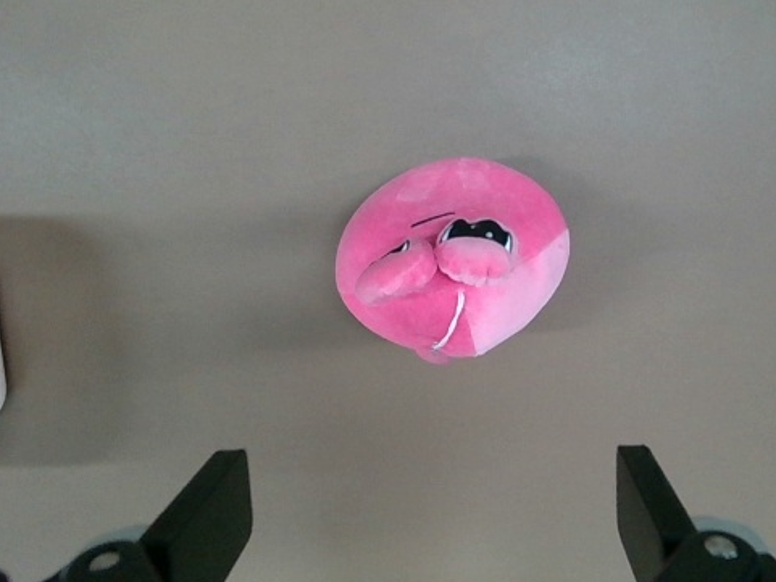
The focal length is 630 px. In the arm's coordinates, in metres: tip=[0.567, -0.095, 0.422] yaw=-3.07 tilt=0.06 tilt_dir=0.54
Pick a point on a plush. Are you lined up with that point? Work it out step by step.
Plush: at (450, 260)
Spot straight below the gripper: (474, 270)
Error right in the image ~ -0.016 m
Error up in the image ~ 0.006 m
Image right, in the arm's axes = (cos(yaw), sin(yaw)) = (cos(-3.07), sin(-3.07)) = (-0.997, -0.072)
Image up, in the arm's axes = (-sin(yaw), cos(yaw)) = (0.072, -0.997)
Move = error right * image right + error up * image up = -0.016 * (-0.997, -0.072) + 0.006 * (0.072, -0.997) = (0.016, -0.005) m
New position = tip + move = (0.567, -0.095) + (0.016, -0.005) = (0.583, -0.100) m
Length of the move = sqrt(0.016**2 + (-0.005)**2) = 0.017 m
Lined up (within 0.02 m)? 0.017 < 0.02, so yes
